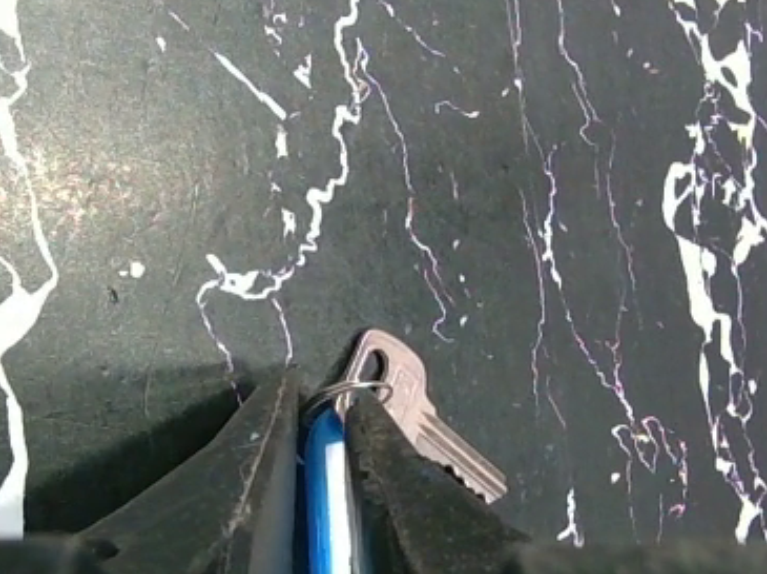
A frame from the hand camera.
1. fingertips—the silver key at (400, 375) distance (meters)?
0.024 meters
